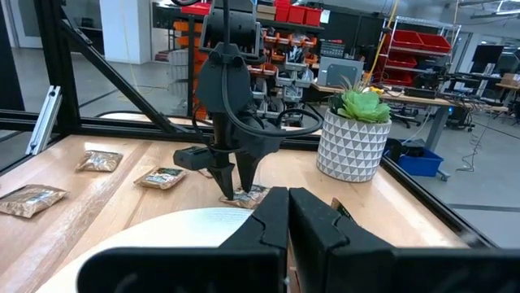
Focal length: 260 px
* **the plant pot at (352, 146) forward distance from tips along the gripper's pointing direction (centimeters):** 37.8
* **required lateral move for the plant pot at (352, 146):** right
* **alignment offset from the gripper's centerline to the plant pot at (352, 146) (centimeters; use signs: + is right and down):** 16.3, 11.9
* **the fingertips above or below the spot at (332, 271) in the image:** above
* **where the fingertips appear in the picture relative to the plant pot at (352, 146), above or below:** below
